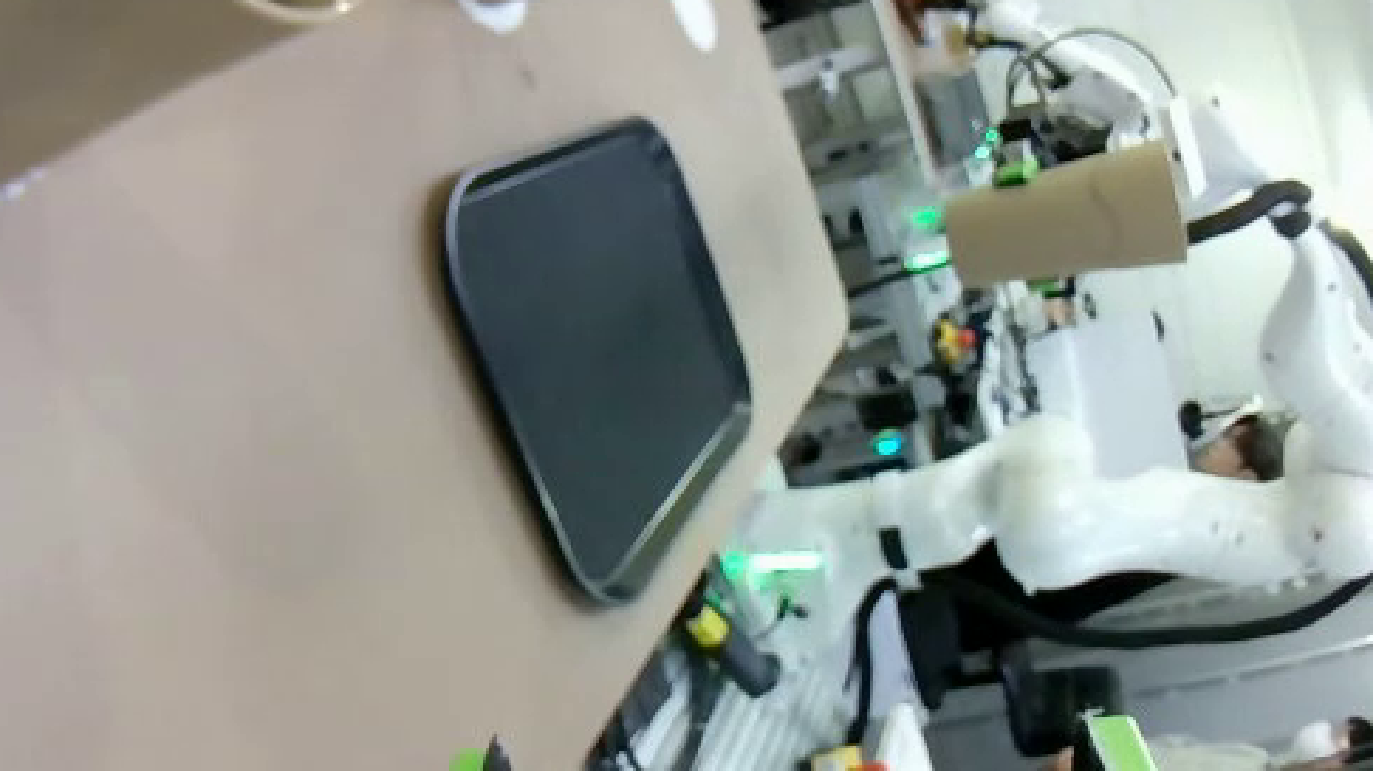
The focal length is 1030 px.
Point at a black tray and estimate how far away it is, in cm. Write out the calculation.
Location: (591, 309)
Endpoints: (540, 156), (669, 541)
Size in the image = sqrt((669 - 540)**2 + (541 - 156)**2) = 406 px
Real size ~ 26.1 cm
Depth = focal length * real size / size in the image = 1030 * 26.1 / 406 = 66.2 cm
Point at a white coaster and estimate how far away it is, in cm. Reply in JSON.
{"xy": [504, 18], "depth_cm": 61.7}
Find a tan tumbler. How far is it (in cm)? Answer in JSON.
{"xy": [57, 55], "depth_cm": 21.2}
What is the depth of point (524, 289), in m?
0.581
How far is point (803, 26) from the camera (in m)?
3.594
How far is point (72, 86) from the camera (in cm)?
22.2
